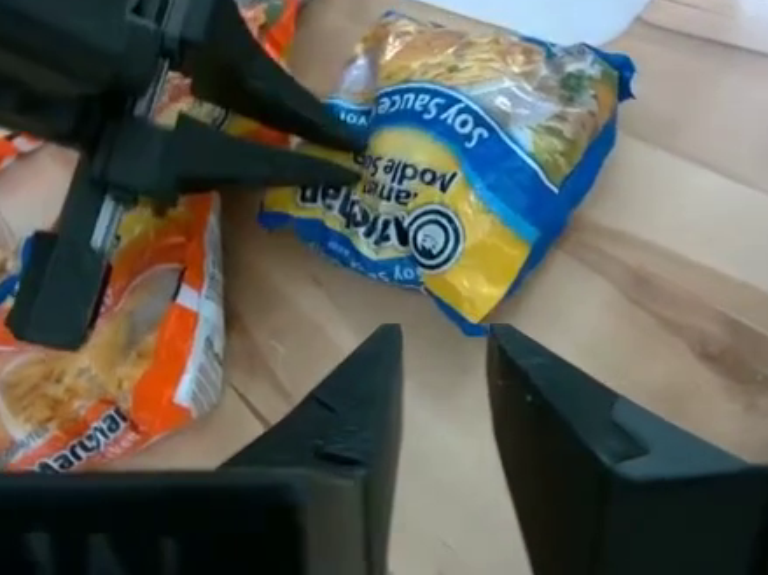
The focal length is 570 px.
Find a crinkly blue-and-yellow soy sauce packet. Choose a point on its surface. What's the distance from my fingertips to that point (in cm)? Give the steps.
Where the fingertips would meet: at (456, 358), depth ~ 10.9 cm
Crinkly blue-and-yellow soy sauce packet: at (481, 109), depth ~ 19.8 cm
Forward = object depth - fingertip depth = 19.8 - 10.9 = 8.9 cm
Right of the fingertips ~ 1.8 cm
Down from the fingertips ~ -7.1 cm
Distance = sqrt(forward**2 + right**2 + down**2) = sqrt(8.9**2 + 1.8**2 + (-7.1)**2) = 11.5 cm
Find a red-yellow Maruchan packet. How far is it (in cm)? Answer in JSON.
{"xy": [74, 408], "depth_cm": 21.9}
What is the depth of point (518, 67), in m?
0.205
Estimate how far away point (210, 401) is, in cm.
22.2
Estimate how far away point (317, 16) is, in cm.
33.3
